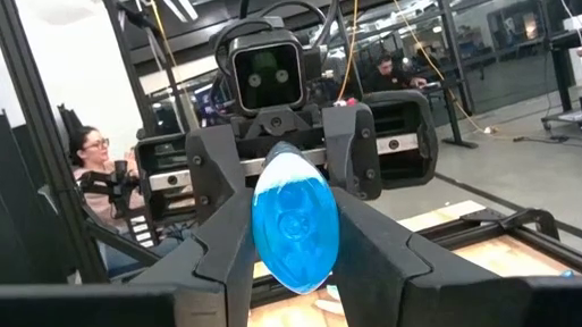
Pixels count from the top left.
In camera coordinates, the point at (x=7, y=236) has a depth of 263.3 centimeters.
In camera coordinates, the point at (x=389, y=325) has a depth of 7.3 centimeters.
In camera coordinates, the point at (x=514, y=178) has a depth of 312.9 centimeters.
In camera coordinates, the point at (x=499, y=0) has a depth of 453.6 centimeters.
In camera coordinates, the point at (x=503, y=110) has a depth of 475.2 centimeters.
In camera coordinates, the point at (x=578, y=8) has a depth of 351.1 centimeters.
